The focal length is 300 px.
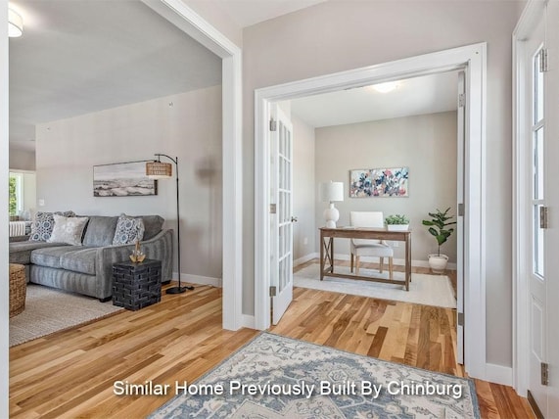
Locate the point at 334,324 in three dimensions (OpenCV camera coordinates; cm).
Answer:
(48, 100, 261)

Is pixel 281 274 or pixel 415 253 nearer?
pixel 281 274

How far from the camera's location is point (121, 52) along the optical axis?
2.96 meters

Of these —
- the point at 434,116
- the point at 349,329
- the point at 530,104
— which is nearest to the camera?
the point at 530,104

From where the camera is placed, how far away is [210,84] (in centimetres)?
382

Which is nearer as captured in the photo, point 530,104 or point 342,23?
point 530,104

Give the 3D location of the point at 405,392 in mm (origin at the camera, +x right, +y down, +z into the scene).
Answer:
(695, 1006, 1653)

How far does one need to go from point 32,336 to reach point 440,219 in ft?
16.9

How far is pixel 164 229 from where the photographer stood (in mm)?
4211

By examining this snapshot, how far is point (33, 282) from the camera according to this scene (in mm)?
3762

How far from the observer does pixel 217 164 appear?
3.87 m

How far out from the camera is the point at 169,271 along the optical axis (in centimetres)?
399

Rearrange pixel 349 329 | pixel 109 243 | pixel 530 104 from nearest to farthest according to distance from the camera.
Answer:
pixel 530 104 → pixel 349 329 → pixel 109 243

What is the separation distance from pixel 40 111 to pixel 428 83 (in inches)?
231

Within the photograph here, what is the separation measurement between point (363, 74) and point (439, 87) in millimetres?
2456

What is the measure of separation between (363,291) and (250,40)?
2975 mm

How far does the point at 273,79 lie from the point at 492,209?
182 centimetres

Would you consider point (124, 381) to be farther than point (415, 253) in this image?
No

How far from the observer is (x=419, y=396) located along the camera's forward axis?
1615 mm

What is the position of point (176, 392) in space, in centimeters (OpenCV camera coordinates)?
(-56, 99, 162)

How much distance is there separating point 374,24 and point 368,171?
3646 millimetres

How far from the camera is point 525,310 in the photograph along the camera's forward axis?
5.43ft

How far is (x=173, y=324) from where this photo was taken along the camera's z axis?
258cm
